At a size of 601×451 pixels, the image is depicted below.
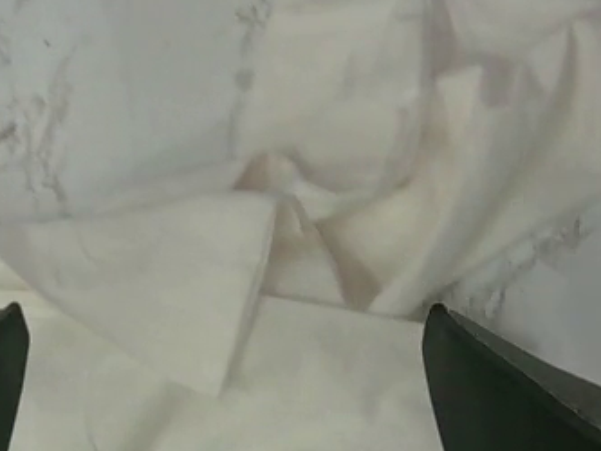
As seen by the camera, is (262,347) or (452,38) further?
(452,38)

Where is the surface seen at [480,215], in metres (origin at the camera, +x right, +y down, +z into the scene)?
(0.081, -0.004, 0.329)

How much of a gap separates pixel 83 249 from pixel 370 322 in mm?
162

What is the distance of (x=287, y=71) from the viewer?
39.3cm

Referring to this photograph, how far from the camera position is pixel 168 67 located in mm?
431

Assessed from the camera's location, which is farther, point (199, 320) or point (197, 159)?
point (197, 159)

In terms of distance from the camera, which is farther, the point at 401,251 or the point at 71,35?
the point at 71,35

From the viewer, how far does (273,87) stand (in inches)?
15.53

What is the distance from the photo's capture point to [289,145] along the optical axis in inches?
15.08

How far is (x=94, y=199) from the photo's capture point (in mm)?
435

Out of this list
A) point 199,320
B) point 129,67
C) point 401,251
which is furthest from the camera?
point 129,67

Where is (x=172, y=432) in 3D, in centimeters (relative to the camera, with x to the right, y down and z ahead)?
(-6.9, 11.1, 37.2)

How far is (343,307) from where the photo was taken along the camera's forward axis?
319mm

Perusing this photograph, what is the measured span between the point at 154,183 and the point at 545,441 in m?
0.342

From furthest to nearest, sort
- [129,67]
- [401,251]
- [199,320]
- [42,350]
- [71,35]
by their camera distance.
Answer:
1. [71,35]
2. [129,67]
3. [42,350]
4. [401,251]
5. [199,320]

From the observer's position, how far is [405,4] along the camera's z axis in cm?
37.0

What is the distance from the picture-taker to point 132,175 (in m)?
0.426

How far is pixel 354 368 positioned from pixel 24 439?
0.611 feet

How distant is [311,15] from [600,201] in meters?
0.179

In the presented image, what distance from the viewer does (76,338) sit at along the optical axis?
36.2cm

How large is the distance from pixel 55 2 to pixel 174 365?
0.301 m

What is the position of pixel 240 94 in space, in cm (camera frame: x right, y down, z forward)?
(-3.5, -7.5, 40.5)

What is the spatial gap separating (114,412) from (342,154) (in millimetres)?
175
